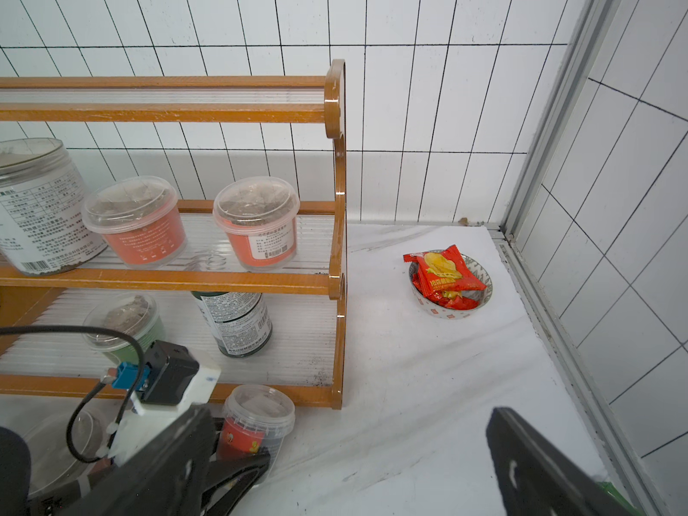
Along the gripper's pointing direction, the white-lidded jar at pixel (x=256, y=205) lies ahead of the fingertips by 0.195 m.
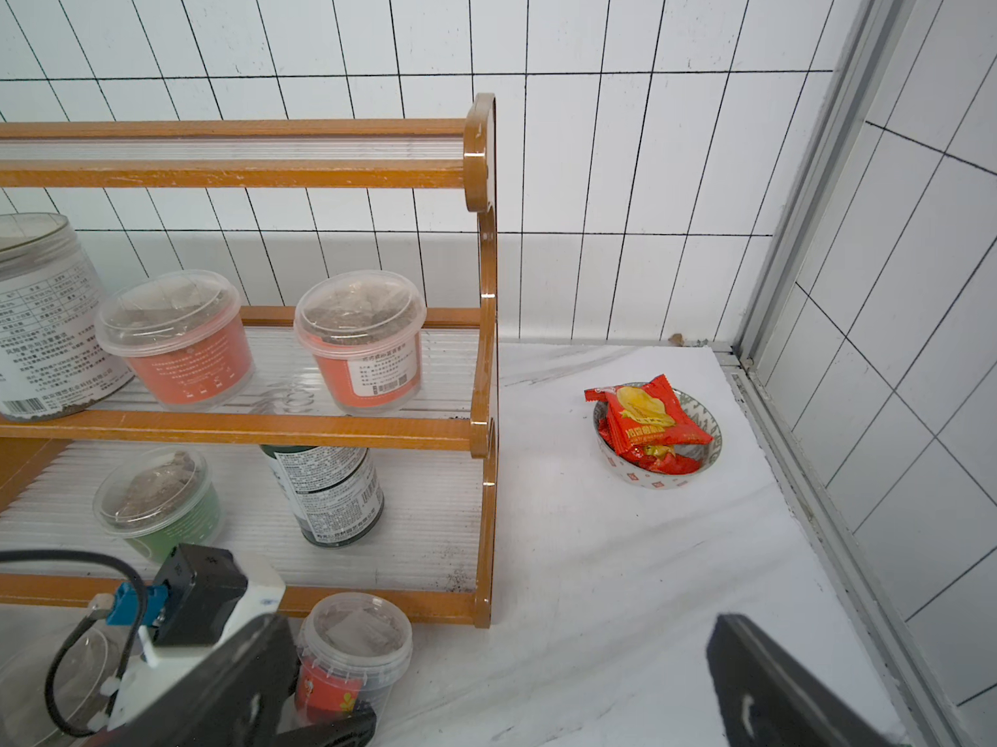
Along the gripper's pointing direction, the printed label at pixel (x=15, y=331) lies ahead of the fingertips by 0.174 m.
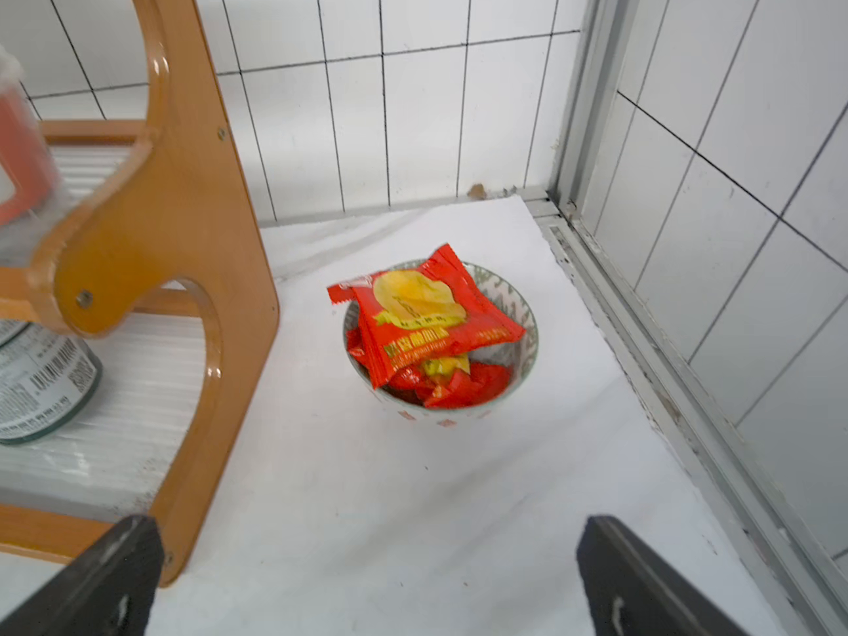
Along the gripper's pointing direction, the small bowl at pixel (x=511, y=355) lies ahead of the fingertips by 0.171 m.
